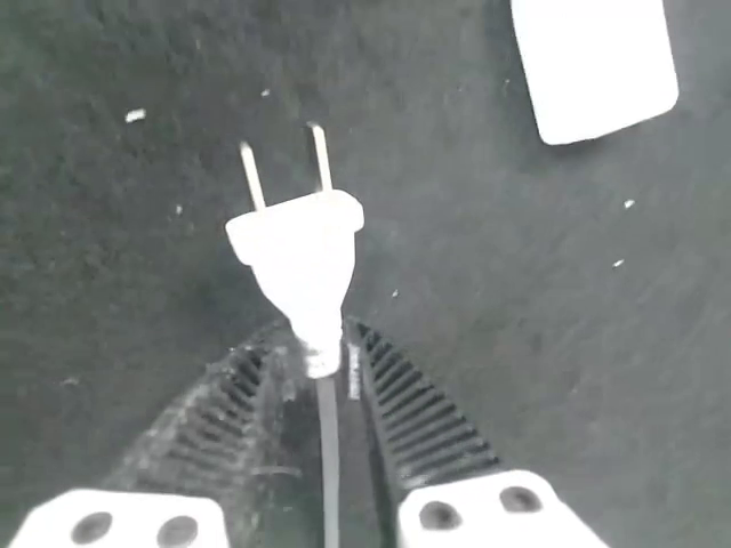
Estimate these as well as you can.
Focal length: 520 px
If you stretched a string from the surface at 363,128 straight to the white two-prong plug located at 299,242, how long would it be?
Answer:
4.4 cm
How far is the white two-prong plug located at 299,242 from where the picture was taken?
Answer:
10.9 cm
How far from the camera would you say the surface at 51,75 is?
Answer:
11.7 cm
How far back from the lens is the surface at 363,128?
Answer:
13.6 cm
